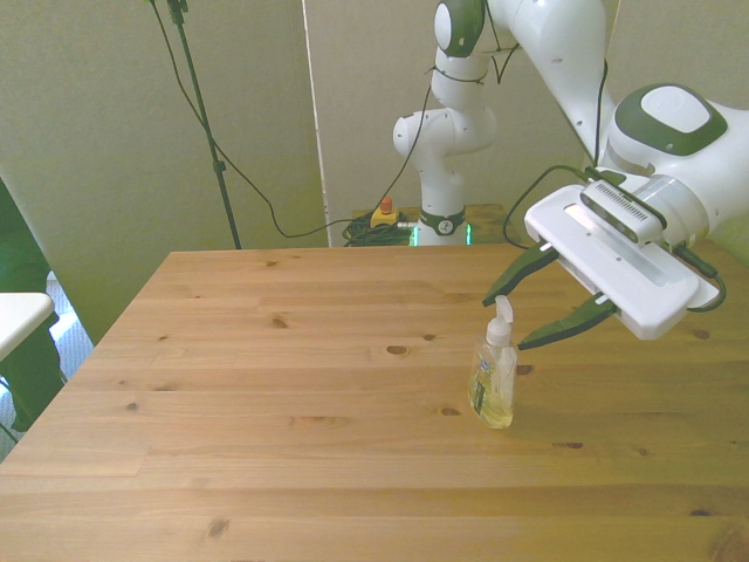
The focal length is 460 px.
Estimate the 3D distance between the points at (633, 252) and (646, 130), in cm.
13.4
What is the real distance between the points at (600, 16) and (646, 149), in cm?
23.3
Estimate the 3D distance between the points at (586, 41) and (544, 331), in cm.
41.3
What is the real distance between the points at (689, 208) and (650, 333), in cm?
13.1
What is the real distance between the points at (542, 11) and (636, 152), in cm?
25.0
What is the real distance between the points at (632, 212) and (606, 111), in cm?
24.2
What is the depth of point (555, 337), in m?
0.48
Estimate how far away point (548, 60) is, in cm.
63.7
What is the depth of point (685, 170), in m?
0.47
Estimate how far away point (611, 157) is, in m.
0.55
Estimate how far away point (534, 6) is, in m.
0.62
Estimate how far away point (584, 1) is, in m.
0.59
